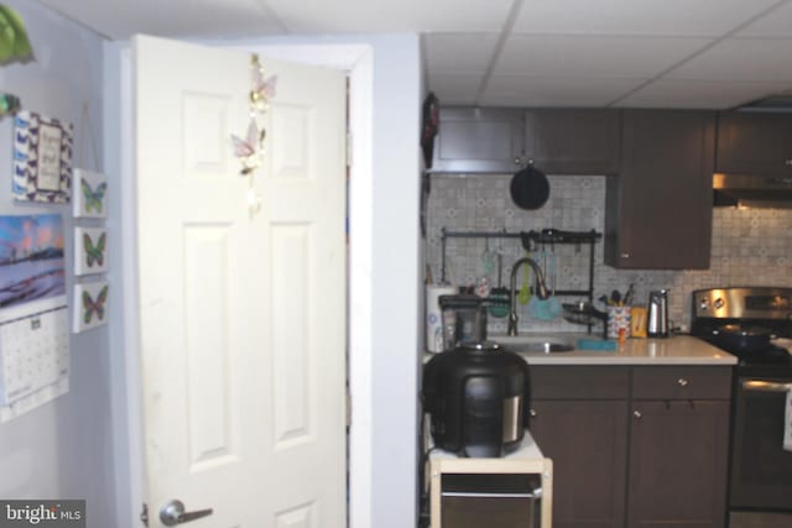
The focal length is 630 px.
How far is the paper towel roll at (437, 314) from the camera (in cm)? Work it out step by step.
Edges: (441, 284), (437, 353)
True size ≈ 31.9 cm
Size in the image = √((441 − 437)² + (353 − 284)²) = 69 px
Distance = focal length × true size ÷ size in the image = 630 × 31.9 ÷ 69 = 291.3 cm
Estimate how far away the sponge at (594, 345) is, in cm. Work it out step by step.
Edges: (576, 343), (617, 345)
True size ≈ 20.5 cm
Size in the image = √((617 − 576)² + (345 − 343)²) = 41 px
Distance = focal length × true size ÷ size in the image = 630 × 20.5 ÷ 41 = 315.0 cm
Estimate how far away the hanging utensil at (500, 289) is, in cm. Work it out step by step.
Edges: (502, 254), (496, 318)
True size ≈ 35.7 cm
Size in the image = √((502 − 496)² + (318 − 254)²) = 64 px
Distance = focal length × true size ÷ size in the image = 630 × 35.7 ÷ 64 = 351.4 cm
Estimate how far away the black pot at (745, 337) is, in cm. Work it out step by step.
Edges: (712, 333), (770, 341)
True size ≈ 29.0 cm
Size in the image = √((770 − 712)² + (341 − 333)²) = 59 px
Distance = focal length × true size ÷ size in the image = 630 × 29.0 ÷ 59 = 309.7 cm
